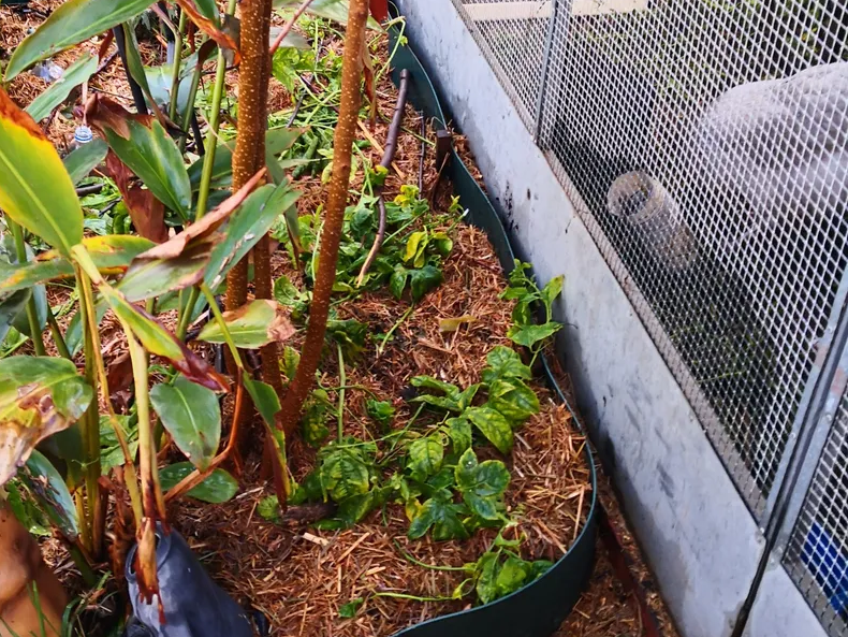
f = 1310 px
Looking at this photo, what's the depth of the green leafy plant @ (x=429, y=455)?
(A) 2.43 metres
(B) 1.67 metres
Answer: B
